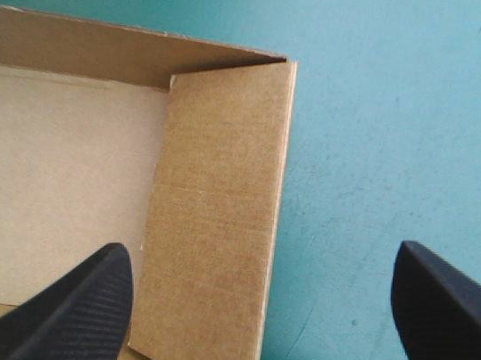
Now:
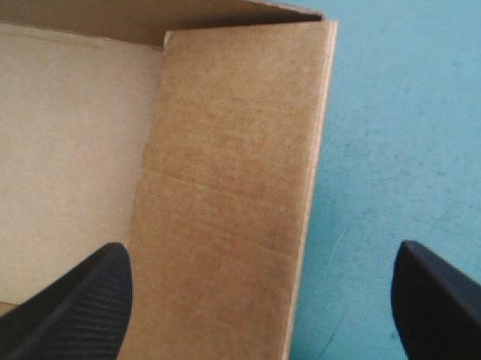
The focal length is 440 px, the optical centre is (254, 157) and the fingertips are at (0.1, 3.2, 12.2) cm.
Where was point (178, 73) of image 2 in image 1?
[181, 107]
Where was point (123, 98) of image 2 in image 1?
[128, 131]
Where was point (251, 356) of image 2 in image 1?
[240, 309]
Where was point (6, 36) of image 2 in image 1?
[29, 80]
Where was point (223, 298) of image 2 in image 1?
[219, 270]
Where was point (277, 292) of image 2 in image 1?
[257, 259]
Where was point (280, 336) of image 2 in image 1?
[260, 290]
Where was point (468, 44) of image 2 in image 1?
[407, 83]
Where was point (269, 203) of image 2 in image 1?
[251, 197]
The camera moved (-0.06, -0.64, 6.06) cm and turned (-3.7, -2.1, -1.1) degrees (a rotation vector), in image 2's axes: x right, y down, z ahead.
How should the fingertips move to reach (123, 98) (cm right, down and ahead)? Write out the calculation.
Match in image 1: (128, 131)
Lens distortion: small
With the camera's turn undone = (128, 131) rotated by (3.7, 2.1, 1.1) degrees = (145, 100)
Parallax in x = 145 - 123 = 22 px
Pixels from centre = 145 - 254 = -109 px
Depth = (focal length × move right - pixels from centre × move ahead) / parallax = (440 × (-0.06) - (-109) × 6.06) / 22 = (-26.4 - (-660.54)) / 22 = 634.14 / 22 = 28.8 cm
Right of the camera = (x - centre x) × depth / focal length = (123 - 254) × 28.8 / 440 = -8.6 cm
Down from the camera = (y - centre y) × depth / focal length = (98 - 157) × 28.8 / 440 = -3.9 cm
Offset = (right, down, depth) - fingertips = (-8.6, -3.9, 28.8) - (0.1, 3.2, 12.2) = (-8.7, -7.1, 16.6) cm
Between the fingers? no
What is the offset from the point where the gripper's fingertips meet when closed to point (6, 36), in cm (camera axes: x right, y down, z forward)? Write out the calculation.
Match in image 1: (29, 80)
Lens distortion: small
With the camera's turn undone = (29, 80) rotated by (3.7, 2.1, 1.1) degrees = (48, 48)
Parallax in x = 48 - 6 = 42 px
Pixels from centre = 48 - 254 = -206 px
Depth = (focal length × move right - pixels from centre × move ahead) / parallax = (440 × (-0.06) - (-206) × 6.06) / 42 = (-26.4 - (-1248.36)) / 42 = 1221.96 / 42 = 29.1 cm
Right of the camera ≈ -16.2 cm
Down from the camera ≈ -7.9 cm
Offset = (right, down, depth) - fingertips = (-16.2, -7.9, 29.1) - (0.1, 3.2, 12.2) = (-16.3, -11.1, 16.9) cm
Between the fingers? no
